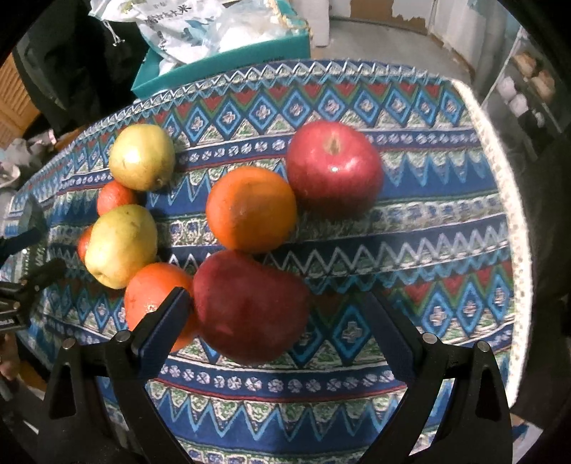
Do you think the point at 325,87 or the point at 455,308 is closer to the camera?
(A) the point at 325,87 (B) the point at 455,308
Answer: B
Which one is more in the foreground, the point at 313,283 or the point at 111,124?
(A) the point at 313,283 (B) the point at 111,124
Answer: A
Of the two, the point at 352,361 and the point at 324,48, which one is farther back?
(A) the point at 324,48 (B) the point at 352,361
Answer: A
